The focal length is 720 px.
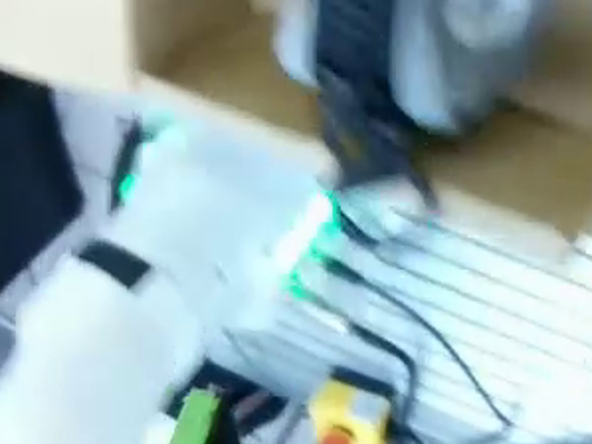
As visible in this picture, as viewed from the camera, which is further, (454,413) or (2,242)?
(2,242)

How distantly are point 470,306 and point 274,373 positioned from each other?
287 millimetres

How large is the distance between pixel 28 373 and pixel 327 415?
38.7 cm

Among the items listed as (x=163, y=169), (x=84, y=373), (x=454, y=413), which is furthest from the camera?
(x=454, y=413)

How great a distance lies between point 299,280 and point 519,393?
240mm

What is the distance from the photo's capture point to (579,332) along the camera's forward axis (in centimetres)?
55.1

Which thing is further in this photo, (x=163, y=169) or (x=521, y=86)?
(x=163, y=169)

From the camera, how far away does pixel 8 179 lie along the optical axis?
1953 mm

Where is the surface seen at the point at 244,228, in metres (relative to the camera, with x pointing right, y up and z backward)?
(-0.037, -0.005, -0.512)

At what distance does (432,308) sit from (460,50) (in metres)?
0.410

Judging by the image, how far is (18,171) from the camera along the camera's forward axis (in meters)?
1.977

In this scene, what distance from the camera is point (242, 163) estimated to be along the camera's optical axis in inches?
21.00

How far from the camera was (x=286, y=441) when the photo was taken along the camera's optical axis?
80.6cm

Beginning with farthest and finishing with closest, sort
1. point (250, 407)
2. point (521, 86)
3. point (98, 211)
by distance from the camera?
point (98, 211) → point (250, 407) → point (521, 86)

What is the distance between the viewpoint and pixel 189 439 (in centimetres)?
12.6

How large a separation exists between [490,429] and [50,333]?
0.458 m

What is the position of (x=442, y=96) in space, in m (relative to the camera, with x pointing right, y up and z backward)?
(0.046, 0.040, -0.224)

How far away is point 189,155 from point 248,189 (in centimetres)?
5.5

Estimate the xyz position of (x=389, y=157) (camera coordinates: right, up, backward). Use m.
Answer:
(0.031, 0.021, -0.238)

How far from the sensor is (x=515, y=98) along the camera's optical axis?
290 mm

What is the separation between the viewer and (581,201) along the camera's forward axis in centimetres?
24.0

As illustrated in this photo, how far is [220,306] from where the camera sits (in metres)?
0.498

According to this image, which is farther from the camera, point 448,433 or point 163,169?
point 448,433
